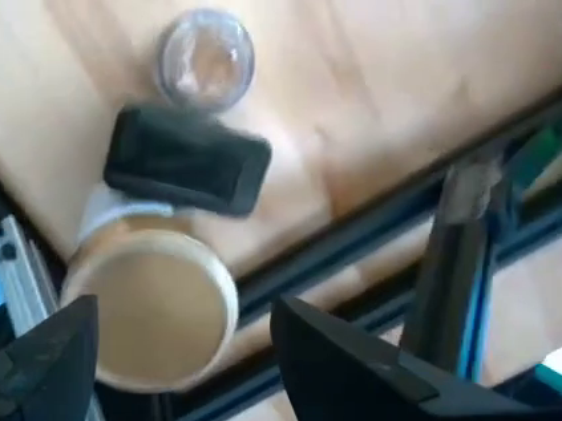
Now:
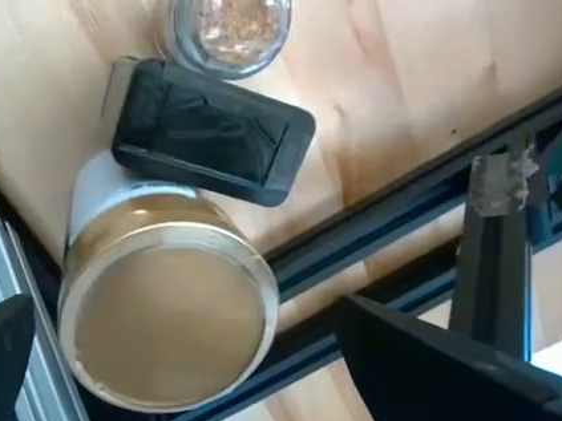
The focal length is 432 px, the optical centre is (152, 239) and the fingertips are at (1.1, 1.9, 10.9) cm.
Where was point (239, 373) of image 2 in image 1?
[212, 356]
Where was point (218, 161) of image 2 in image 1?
[190, 183]
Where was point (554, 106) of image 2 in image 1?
[524, 121]
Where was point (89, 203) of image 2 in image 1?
[90, 222]
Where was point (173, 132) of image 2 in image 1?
[151, 162]
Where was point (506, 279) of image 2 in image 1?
[458, 279]
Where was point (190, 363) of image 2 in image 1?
[168, 345]
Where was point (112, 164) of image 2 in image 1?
[107, 187]
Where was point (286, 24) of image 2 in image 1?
[248, 71]
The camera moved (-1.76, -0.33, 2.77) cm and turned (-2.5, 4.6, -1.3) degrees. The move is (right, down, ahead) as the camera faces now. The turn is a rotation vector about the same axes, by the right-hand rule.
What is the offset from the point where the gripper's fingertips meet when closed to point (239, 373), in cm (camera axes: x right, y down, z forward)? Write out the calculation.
In image 1: (212, 356)
Lens distortion: small
Corrected for the turn = (212, 356) rotated by (2.5, -4.6, 1.3) degrees = (174, 336)
Disparity in x = 174 - 239 = -65 px
Pixels from centre = 174 - 152 = 22 px
Depth = (focal length × move right - pixels from centre × move ahead) / disparity = (432 × (-1.76) - 22 × 2.77) / (-65) = (-760.32 - 60.94) / (-65) = -821.26 / (-65) = 12.6 cm
Right of the camera = (x - centre x) × depth / focal length = (239 - 152) × 12.6 / 432 = 2.5 cm
Down from the camera = (y - centre y) × depth / focal length = (373 - 239) × 12.6 / 432 = 3.9 cm
Offset = (right, down, depth) - fingertips = (2.5, 3.9, 12.6) - (1.1, 1.9, 10.9) = (1.4, 2.0, 1.7) cm
Between the fingers? no
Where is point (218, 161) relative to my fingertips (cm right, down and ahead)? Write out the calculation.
In image 1: (190, 183)
Lens distortion: small
Corrected for the turn = (190, 183) rotated by (2.5, -4.6, 1.3) degrees = (157, 164)
Disparity in x = 157 - 218 = -61 px
Pixels from centre = 157 - 152 = 5 px
Depth = (focal length × move right - pixels from centre × move ahead) / disparity = (432 × (-1.76) - 5 × 2.77) / (-61) = (-760.32 - 13.85) / (-61) = -774.17 / (-61) = 12.7 cm
Right of the camera = (x - centre x) × depth / focal length = (218 - 152) × 12.7 / 432 = 1.9 cm
Down from the camera = (y - centre y) × depth / focal length = (161 - 239) × 12.7 / 432 = -2.3 cm
Offset = (right, down, depth) - fingertips = (1.9, -2.3, 12.7) - (1.1, 1.9, 10.9) = (0.8, -4.2, 1.8) cm
Between the fingers? no
